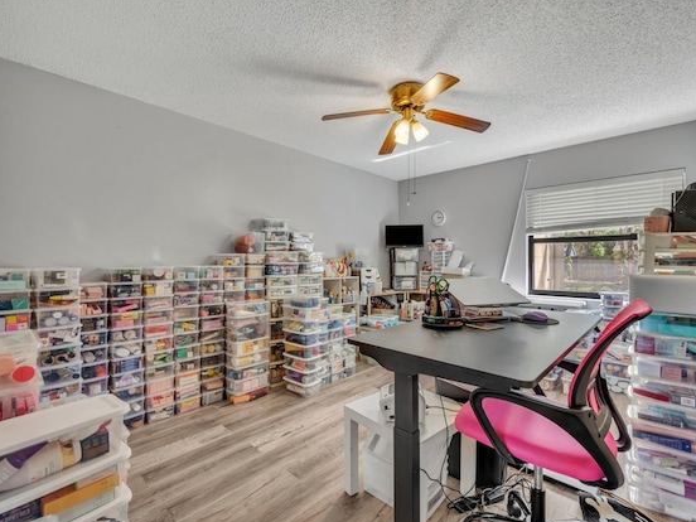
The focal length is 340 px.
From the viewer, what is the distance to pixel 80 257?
263 cm

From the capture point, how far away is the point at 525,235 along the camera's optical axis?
166 inches

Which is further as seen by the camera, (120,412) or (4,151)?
(4,151)

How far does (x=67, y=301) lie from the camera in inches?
91.0

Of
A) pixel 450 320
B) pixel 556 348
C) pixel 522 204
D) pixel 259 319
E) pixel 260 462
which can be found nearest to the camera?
pixel 556 348

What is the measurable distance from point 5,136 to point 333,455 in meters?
3.06

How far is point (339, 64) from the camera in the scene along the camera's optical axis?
7.42 ft

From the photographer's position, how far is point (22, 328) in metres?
2.13

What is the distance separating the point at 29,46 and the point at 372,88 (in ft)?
7.31

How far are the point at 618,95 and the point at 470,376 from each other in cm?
296

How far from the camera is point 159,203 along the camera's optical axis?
3.03m

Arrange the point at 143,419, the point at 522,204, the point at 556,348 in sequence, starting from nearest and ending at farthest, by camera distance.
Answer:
1. the point at 556,348
2. the point at 143,419
3. the point at 522,204

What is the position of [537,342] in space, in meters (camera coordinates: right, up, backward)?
(0.72, -0.31, -1.26)

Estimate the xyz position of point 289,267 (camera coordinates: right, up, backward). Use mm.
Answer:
(-624, -75, -3645)

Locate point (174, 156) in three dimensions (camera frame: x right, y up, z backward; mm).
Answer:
(-1574, 949, -3113)

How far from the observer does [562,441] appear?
1.11 metres

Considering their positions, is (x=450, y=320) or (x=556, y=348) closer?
(x=556, y=348)

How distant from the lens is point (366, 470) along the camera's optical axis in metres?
1.86

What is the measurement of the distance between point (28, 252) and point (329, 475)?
100 inches

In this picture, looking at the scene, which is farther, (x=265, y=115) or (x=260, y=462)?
(x=265, y=115)

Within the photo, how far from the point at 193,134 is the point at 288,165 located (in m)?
1.07

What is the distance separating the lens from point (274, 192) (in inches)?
151

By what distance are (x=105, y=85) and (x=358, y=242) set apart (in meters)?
3.19
